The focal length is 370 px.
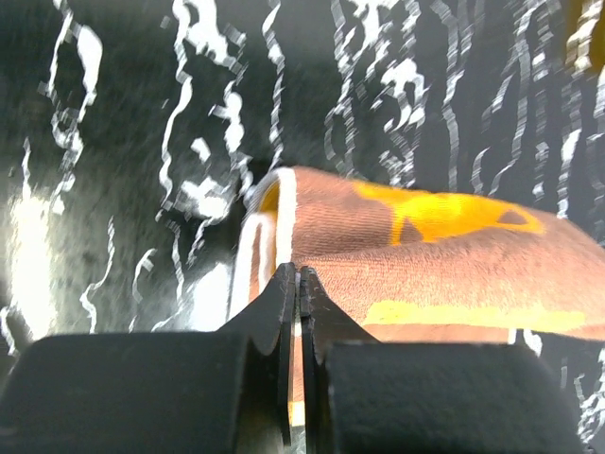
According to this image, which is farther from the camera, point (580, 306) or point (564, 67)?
point (564, 67)

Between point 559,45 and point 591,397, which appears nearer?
point 559,45

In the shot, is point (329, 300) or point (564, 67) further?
point (564, 67)

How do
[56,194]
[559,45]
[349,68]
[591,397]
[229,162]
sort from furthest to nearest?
[591,397] → [559,45] → [349,68] → [229,162] → [56,194]

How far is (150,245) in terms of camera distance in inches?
7.61

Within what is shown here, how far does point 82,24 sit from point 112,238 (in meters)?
0.10

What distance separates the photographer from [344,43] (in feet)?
0.72

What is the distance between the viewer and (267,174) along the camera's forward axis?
0.682ft

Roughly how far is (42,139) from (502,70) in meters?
0.30

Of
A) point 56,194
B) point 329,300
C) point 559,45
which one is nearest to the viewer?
point 329,300

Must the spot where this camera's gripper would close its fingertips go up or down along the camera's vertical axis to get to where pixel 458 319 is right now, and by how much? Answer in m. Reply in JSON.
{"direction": "down", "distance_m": 0.027}

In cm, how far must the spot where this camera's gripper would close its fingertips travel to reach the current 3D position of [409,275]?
5.7

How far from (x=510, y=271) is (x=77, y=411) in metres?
0.21

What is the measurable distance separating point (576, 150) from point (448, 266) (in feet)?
0.80

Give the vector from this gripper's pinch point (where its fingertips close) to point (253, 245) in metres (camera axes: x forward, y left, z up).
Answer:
(0.058, 0.026, 0.011)

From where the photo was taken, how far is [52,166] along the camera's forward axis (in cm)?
17.0

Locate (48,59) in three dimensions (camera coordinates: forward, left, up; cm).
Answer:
(16.3, 11.4, 7.7)

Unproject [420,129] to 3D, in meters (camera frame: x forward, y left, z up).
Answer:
(0.253, -0.080, 0.070)

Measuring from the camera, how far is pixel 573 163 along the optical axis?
0.33 m

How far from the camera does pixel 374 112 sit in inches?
9.31

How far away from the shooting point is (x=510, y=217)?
23.4 centimetres

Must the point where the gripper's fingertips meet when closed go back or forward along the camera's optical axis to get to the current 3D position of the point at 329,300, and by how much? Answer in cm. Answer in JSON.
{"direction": "back", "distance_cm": 4.4}

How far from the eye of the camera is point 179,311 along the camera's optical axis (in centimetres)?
20.5

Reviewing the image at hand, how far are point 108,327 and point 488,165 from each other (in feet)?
0.93

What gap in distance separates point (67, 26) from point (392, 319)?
20.1 cm

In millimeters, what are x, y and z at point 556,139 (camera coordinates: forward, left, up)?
(314, -218, 78)

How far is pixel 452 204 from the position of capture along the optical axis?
22.5 centimetres
